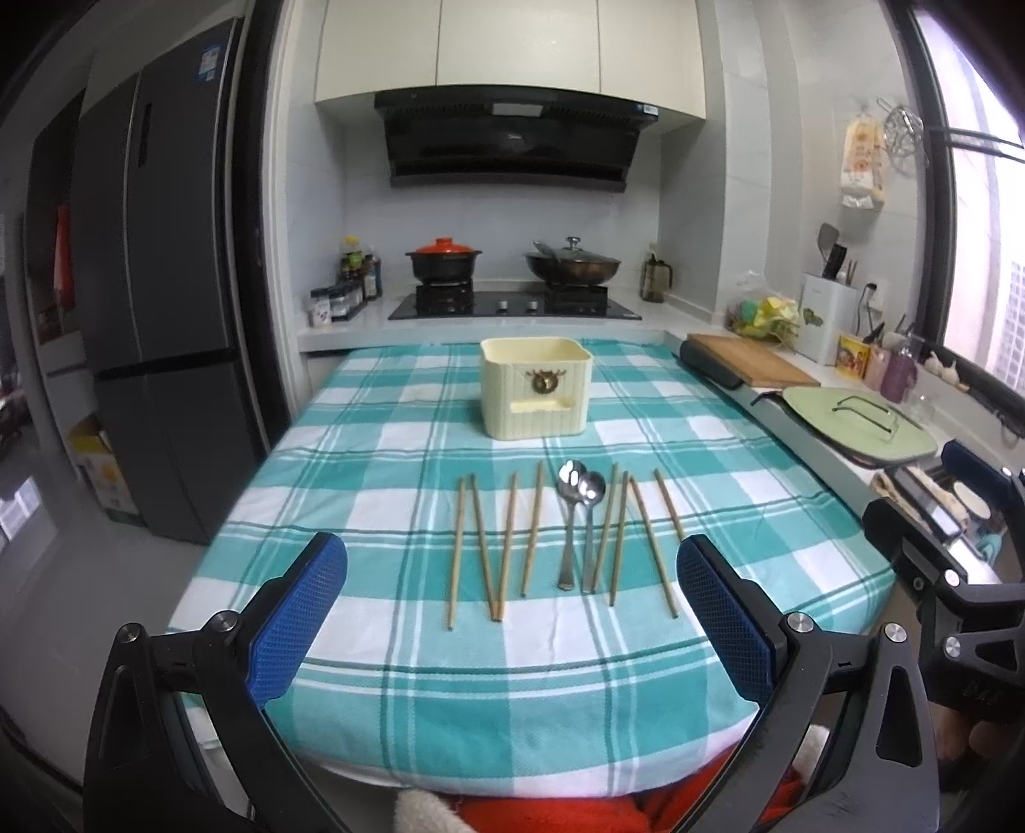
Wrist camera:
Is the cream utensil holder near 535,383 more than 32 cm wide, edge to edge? no
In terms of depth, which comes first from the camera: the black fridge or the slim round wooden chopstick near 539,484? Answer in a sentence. The slim round wooden chopstick is closer.
